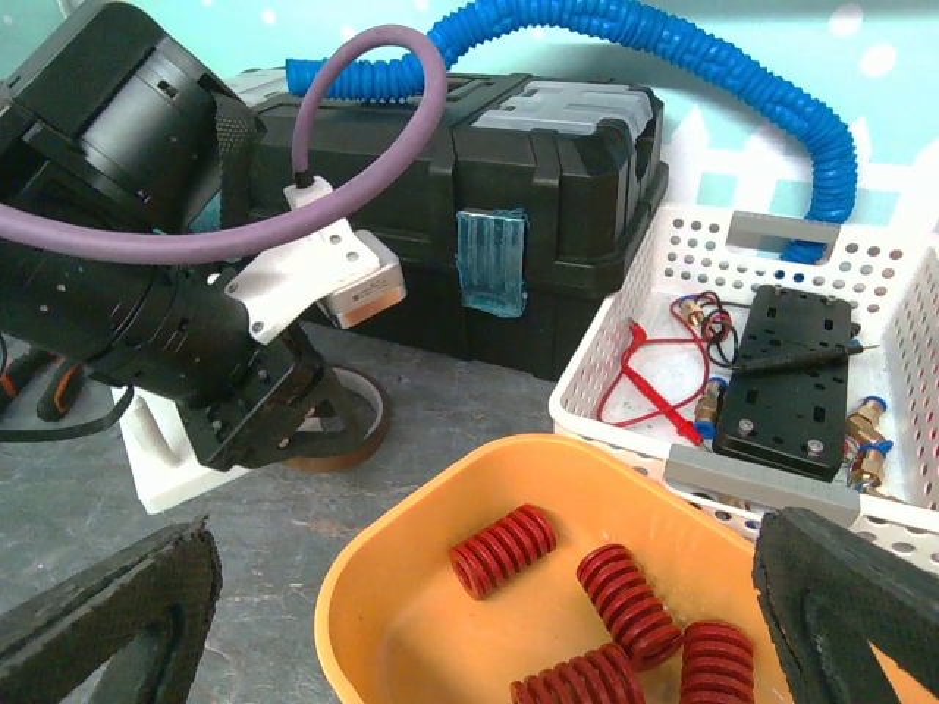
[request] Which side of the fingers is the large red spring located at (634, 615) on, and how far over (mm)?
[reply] 75 mm to the right.
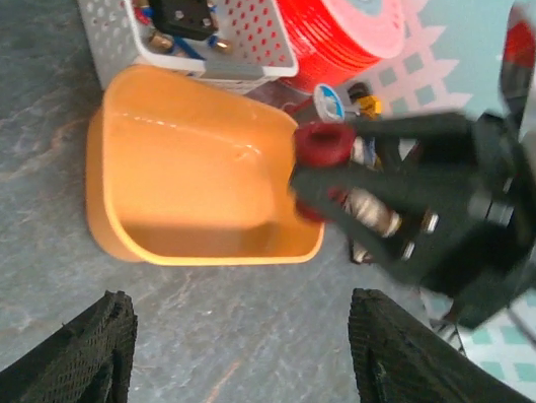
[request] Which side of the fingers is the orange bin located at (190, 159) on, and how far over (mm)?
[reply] 61 mm to the left.
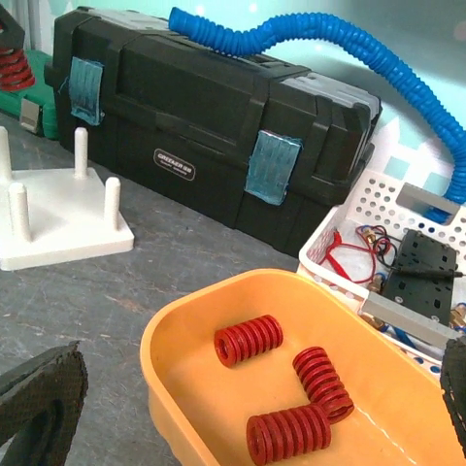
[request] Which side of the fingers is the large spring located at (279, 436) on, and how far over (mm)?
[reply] 16 mm to the right.
